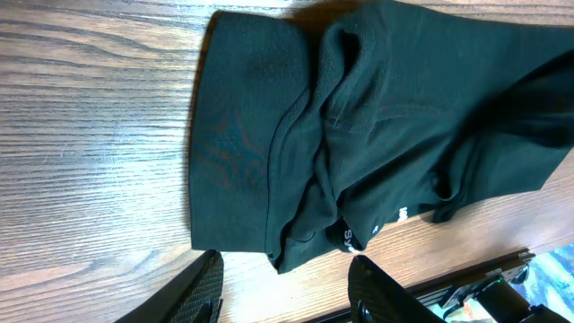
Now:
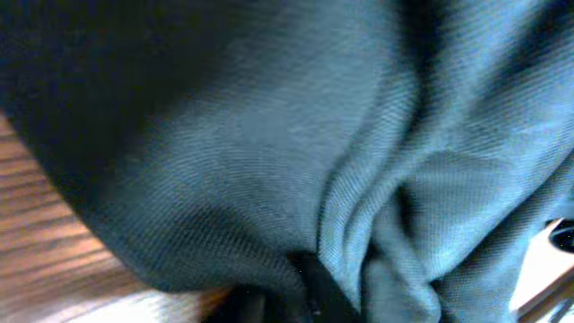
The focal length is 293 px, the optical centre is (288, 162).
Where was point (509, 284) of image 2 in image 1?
[383, 219]
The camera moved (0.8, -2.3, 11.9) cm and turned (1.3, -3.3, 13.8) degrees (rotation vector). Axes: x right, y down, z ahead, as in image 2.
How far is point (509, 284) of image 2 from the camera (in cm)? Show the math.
In image 1: (383, 219)
Lens distortion: small
With the camera's turn undone = (383, 219) rotated by (-1.3, 3.3, -13.8) degrees = (414, 200)
Disparity in x = 414 − 509 = -95 px
Pixels from centre = 414 − 288 = 126 px
Depth = (focal length × move right − pixels from centre × move ahead) / disparity = (293 × 0.8 − 126 × 11.9) / (-95) = (234.4 − 1499.4) / (-95) = -1265 / (-95) = 13.3 cm
